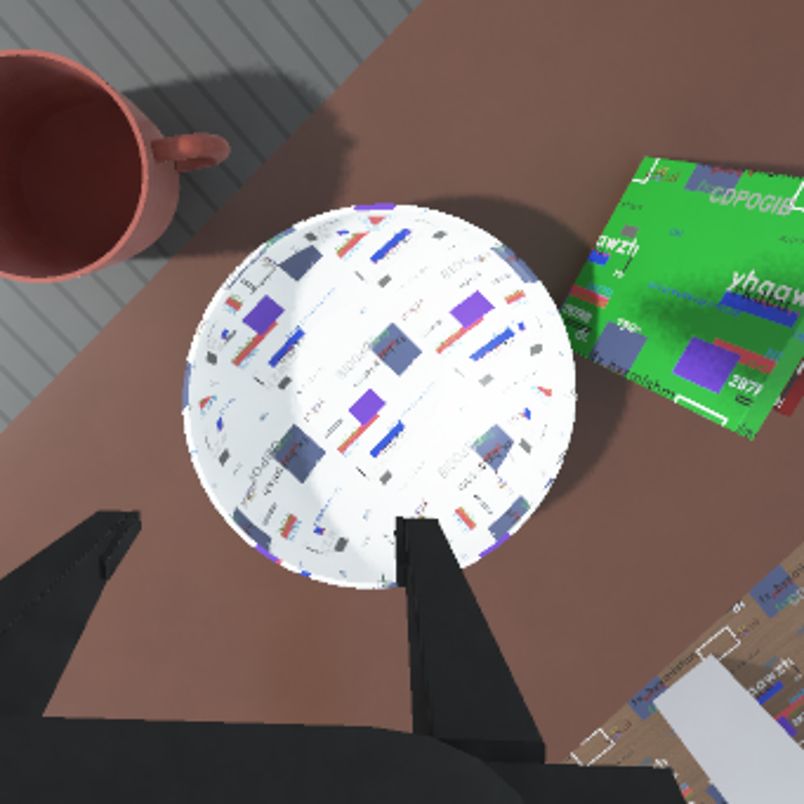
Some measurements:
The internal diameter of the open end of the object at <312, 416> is 7.5 inches.
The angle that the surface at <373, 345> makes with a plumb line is 90°.
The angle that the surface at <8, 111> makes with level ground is 88°.
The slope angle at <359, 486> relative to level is 31°.
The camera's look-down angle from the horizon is 73°.
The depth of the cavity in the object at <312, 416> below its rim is 2.5 inches.
